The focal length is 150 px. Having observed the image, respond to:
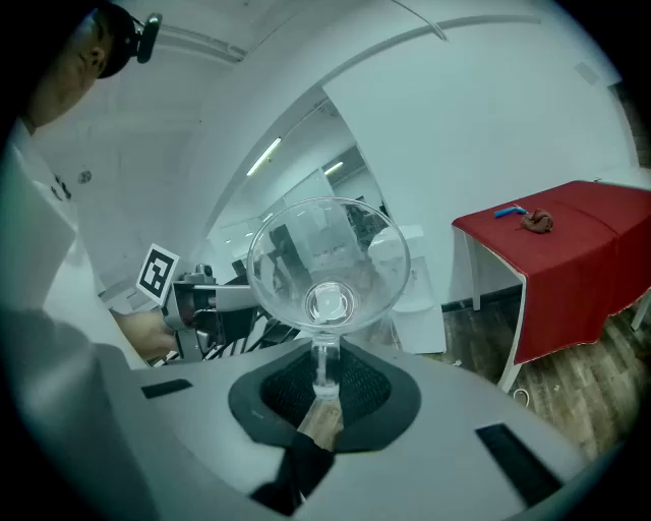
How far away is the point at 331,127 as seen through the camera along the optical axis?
248.9 cm

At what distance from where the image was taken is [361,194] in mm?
3941

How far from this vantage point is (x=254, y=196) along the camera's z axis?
155.08 inches

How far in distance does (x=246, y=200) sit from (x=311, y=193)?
2.005m

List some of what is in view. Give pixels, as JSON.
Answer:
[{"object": "clear cup", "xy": [328, 258]}]

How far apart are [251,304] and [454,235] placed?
121.8 cm

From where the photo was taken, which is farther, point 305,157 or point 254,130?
point 305,157

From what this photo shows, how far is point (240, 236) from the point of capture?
12.918 ft

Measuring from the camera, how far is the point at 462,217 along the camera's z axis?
0.789 m

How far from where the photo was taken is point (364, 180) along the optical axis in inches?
146.47

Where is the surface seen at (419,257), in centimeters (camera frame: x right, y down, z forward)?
(44.2, -1.2, 66.3)

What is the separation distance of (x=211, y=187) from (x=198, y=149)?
0.694m

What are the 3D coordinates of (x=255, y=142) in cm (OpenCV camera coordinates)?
(-70.9, -118.5, 124.8)

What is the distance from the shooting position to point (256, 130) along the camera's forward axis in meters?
1.183

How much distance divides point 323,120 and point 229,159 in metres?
2.160

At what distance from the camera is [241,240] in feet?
12.948

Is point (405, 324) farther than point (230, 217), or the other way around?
point (230, 217)

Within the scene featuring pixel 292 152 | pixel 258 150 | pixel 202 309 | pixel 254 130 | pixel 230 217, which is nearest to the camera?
pixel 202 309
